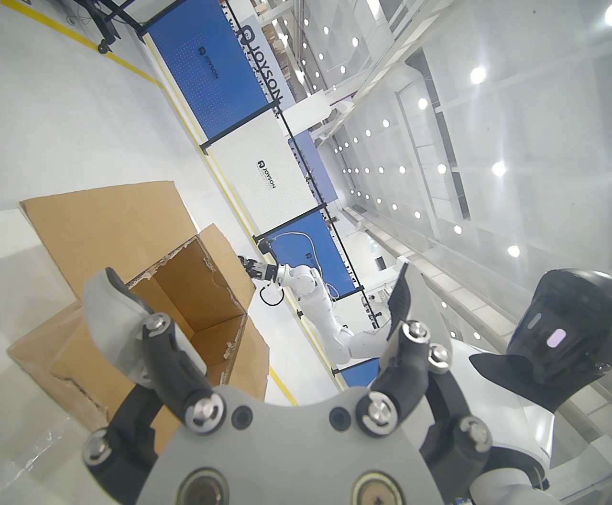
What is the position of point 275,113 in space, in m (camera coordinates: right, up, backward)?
(-0.211, 1.731, -2.726)

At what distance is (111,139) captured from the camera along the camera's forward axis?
1.45 meters

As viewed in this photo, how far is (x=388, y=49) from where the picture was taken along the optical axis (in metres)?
4.83

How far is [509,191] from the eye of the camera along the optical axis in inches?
167.34

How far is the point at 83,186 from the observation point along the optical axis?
1.13 m

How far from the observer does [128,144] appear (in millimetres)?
1616

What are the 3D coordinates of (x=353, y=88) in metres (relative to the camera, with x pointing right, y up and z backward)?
(1.687, 4.688, -6.210)

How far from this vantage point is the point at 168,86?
263.2 cm

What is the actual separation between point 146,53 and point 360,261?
7142 millimetres

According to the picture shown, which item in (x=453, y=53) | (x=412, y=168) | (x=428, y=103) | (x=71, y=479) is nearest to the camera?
(x=71, y=479)

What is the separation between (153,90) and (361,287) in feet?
11.69

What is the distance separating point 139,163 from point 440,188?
6.68 metres

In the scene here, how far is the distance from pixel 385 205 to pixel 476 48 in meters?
5.10

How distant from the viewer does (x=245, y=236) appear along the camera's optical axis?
10.270 feet

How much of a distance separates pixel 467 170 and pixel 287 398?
229.17 inches

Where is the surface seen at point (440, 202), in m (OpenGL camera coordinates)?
(4.025, 1.476, -6.105)

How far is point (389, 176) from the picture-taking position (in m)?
7.60

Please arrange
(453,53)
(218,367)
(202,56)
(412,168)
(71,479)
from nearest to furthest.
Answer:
1. (71,479)
2. (218,367)
3. (202,56)
4. (453,53)
5. (412,168)

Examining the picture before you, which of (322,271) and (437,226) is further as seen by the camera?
(437,226)

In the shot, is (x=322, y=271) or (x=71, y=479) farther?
(x=322, y=271)

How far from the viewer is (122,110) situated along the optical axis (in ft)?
5.53

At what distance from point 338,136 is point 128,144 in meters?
7.84

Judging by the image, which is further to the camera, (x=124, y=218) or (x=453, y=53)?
(x=453, y=53)
